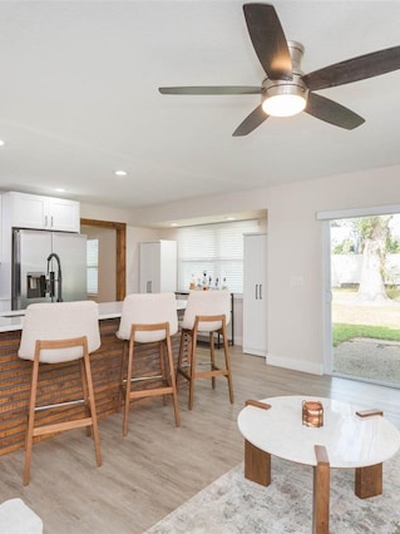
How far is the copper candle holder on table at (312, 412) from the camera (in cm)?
196.1
